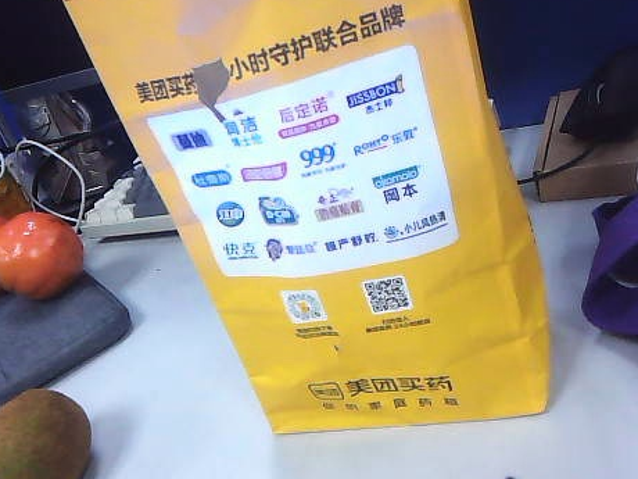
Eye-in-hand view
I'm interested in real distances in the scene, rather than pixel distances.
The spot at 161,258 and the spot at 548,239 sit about 37.1 centimetres from each other.
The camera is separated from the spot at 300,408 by 34.9 centimetres.
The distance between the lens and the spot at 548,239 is 46.3 centimetres.
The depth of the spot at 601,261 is 34.8 centimetres.
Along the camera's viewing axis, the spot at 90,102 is 75.9 centimetres out.
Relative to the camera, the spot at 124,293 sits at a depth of 59.4 centimetres.
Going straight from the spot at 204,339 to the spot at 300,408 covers 15.4 centimetres.
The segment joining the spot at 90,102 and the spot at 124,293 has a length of 28.6 centimetres.
